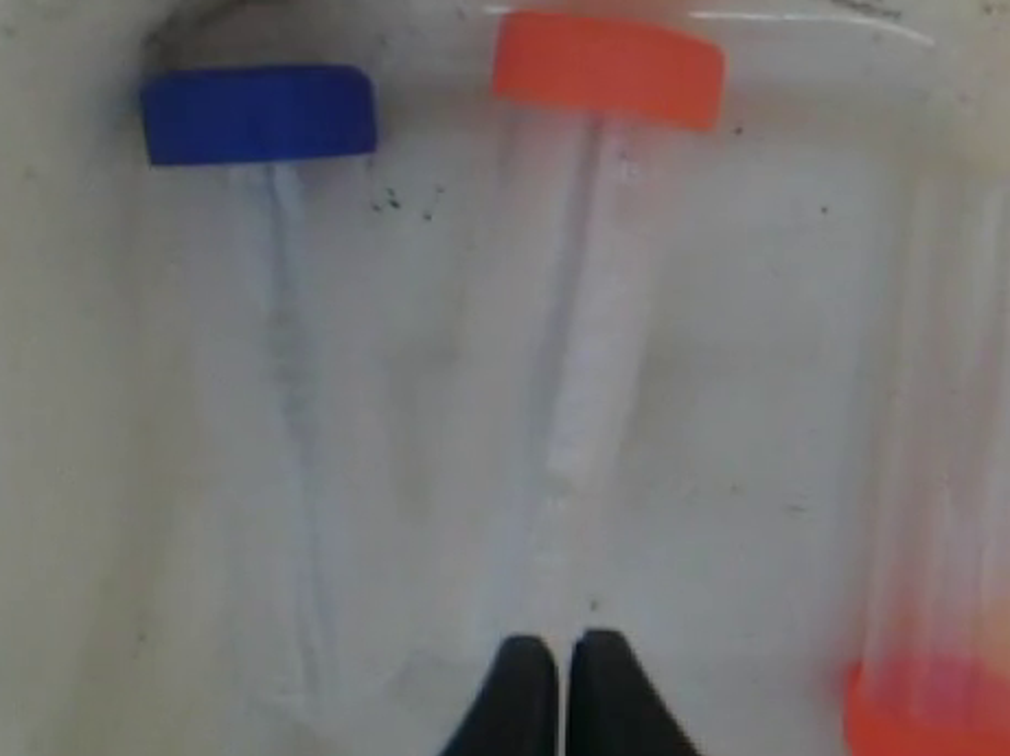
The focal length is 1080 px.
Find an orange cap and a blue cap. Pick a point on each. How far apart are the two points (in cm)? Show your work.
Orange cap: at (651, 73), depth: about 15.8 cm
Blue cap: at (277, 112), depth: about 15.6 cm
Gap across the image: about 5.5 cm
Depth gap = 15.8 - 15.6 = 0.2 cm
Straight-line distance = sqrt(gap across the image^2 + depth gap^2) = sqrt(5.5^2 + 0.2^2) = 5.5 cm
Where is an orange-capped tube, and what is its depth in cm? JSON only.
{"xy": [612, 99], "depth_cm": 15.9}
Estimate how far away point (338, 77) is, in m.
0.162
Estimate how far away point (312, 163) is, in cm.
18.2
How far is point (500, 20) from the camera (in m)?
0.175
